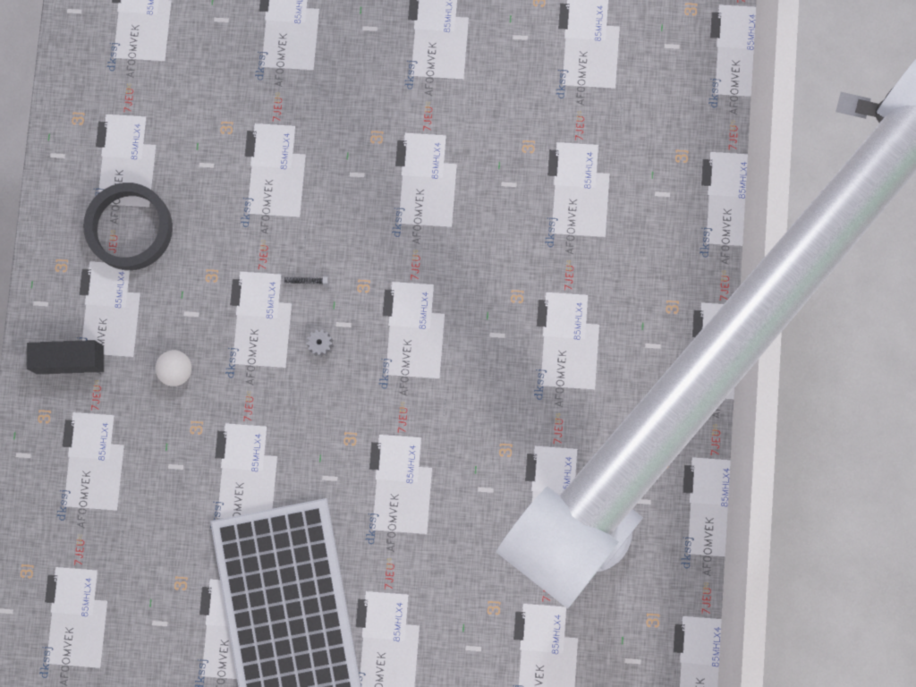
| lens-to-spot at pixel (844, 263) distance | 2.7m. |
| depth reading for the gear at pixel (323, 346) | 2.1m. |
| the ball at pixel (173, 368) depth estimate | 2.1m. |
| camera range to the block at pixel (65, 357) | 2.1m. |
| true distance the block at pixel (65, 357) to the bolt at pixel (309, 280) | 0.3m. |
